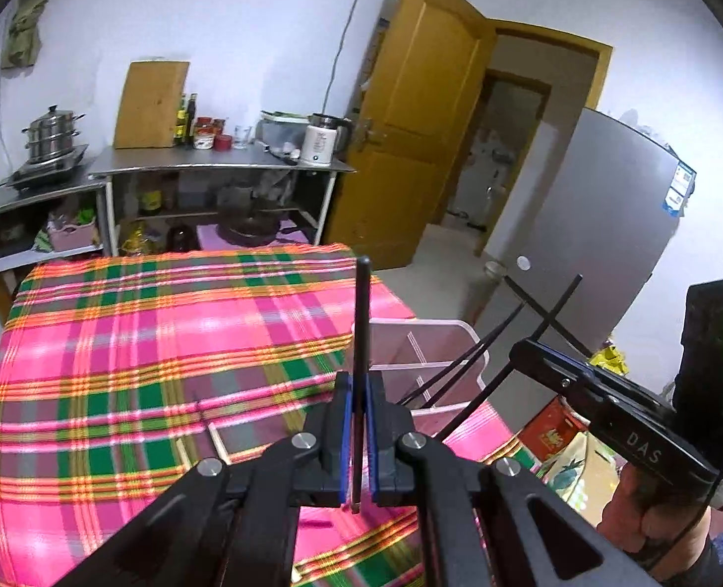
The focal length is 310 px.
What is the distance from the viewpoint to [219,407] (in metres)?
0.31

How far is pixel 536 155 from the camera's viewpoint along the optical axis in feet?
7.49

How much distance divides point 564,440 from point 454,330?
122.1cm

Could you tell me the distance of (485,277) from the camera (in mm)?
2652

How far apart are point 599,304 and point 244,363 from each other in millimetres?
1072

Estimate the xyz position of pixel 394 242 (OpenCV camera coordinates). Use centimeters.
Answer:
(22.4, -34.4, 205.3)

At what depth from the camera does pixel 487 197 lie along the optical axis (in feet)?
12.24

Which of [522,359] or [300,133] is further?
[300,133]

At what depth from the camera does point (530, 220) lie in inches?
98.38

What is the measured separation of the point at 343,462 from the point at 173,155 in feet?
4.50

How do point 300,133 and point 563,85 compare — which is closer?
point 300,133

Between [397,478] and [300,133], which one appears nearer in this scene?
[397,478]

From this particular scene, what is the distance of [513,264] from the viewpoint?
3.557 ft

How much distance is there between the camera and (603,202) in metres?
0.75

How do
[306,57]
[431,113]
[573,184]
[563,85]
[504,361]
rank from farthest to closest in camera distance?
1. [563,85]
2. [431,113]
3. [306,57]
4. [504,361]
5. [573,184]

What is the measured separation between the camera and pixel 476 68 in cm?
143.0

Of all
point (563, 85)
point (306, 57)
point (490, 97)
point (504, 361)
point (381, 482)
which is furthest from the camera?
point (490, 97)

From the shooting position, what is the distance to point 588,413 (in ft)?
0.34

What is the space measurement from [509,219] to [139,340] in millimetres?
3029

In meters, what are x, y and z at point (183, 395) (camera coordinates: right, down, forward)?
(-0.212, 0.121, 0.305)

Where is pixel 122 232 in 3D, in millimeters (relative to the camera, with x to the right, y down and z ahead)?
(-1136, -303, 1108)

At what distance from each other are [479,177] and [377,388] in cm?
399.3

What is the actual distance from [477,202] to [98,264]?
157.39 inches
